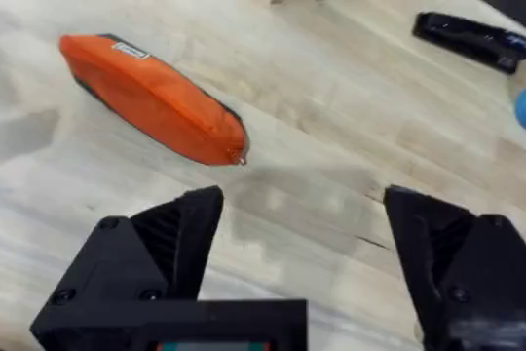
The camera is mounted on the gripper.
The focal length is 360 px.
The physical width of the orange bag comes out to 8.4 cm.
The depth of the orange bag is 38.3 cm.
